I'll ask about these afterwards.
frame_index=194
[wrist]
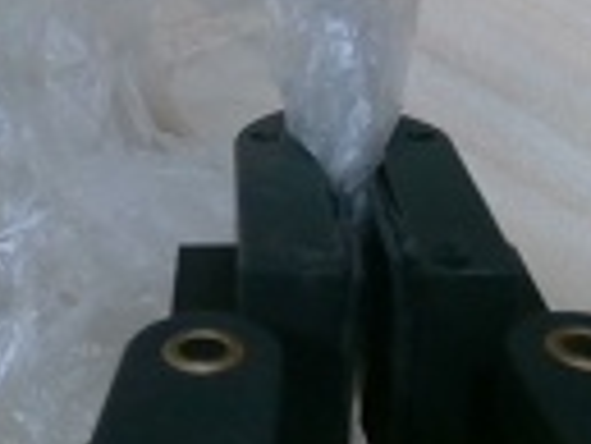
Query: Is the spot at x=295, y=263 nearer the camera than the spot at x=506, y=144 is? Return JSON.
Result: {"value": true}
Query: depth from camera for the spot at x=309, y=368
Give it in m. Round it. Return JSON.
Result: {"value_m": 0.08}
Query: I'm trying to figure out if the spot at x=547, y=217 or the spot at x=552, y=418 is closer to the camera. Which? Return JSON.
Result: {"value": "spot at x=552, y=418"}
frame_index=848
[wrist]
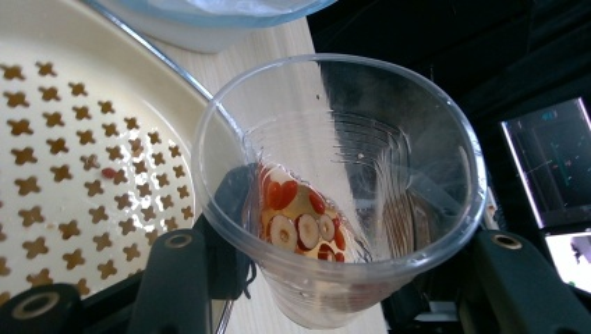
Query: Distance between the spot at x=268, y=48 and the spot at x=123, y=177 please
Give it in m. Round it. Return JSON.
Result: {"value_m": 0.39}
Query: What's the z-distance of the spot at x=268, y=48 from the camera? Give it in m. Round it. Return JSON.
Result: {"value_m": 0.47}
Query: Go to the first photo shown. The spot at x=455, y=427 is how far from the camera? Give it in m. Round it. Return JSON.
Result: {"value_m": 0.08}
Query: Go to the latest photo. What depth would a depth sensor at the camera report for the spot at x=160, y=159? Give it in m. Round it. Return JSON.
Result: {"value_m": 0.15}
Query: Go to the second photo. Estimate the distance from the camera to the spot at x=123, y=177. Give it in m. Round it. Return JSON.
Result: {"value_m": 0.14}
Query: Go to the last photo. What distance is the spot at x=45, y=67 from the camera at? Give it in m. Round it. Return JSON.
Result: {"value_m": 0.12}
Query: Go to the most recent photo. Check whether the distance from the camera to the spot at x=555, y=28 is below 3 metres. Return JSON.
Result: {"value": true}
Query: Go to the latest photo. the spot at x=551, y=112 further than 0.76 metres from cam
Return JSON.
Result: {"value": true}
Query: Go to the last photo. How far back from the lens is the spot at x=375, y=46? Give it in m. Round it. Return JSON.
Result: {"value_m": 1.58}
